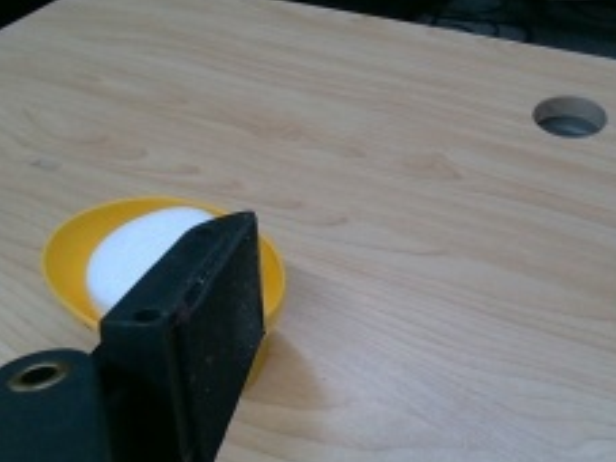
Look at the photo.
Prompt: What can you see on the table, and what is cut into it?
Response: There is a yellow bowl with something smooth and white in it, and a round hole in the tabletop.

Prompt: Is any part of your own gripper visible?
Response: Yes, part of my gripper is in view.

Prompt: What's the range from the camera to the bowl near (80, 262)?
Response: Around 29.6 cm

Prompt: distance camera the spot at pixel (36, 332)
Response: Around 33.8 cm

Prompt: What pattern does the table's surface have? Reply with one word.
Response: Woodgrain

